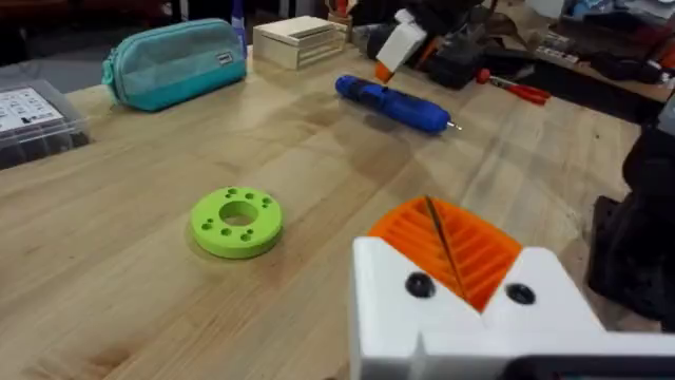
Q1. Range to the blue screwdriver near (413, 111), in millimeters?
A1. 615 mm.

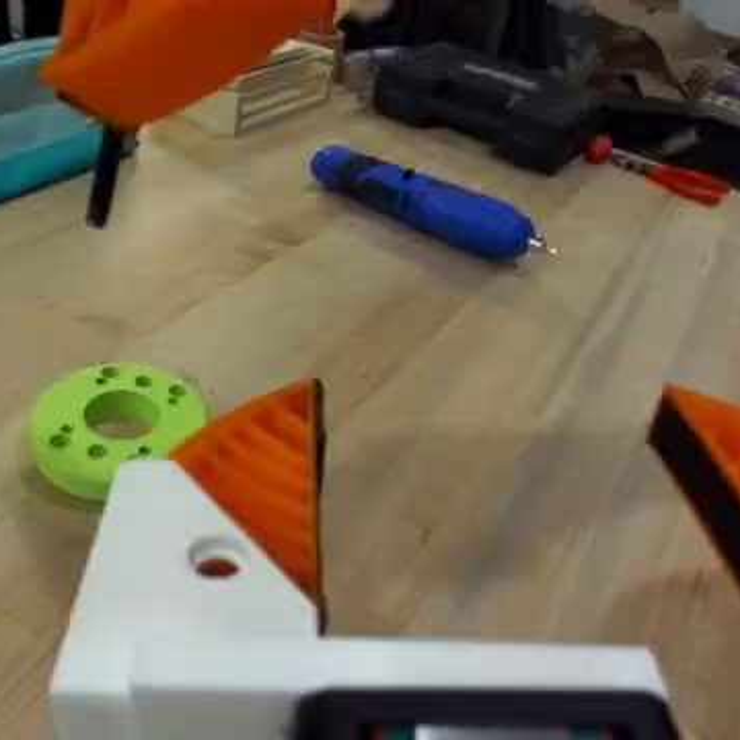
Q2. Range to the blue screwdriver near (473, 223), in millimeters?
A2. 613 mm.

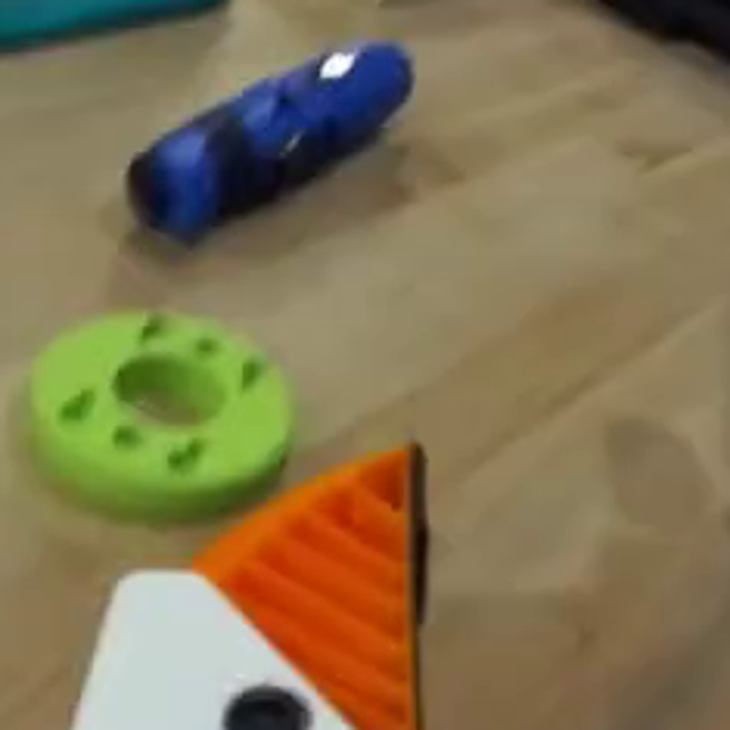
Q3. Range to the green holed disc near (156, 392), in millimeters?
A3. 405 mm.

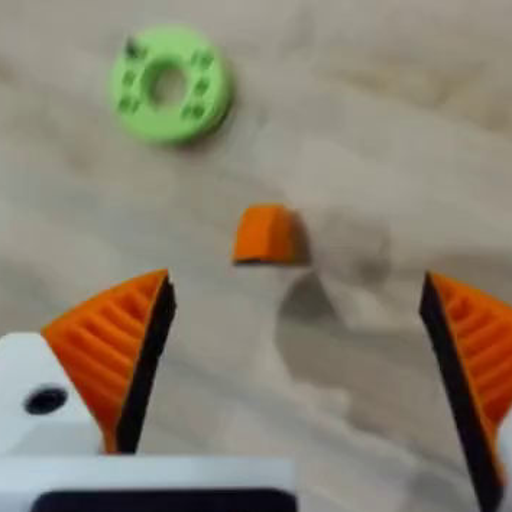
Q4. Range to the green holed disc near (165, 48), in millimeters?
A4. 390 mm.

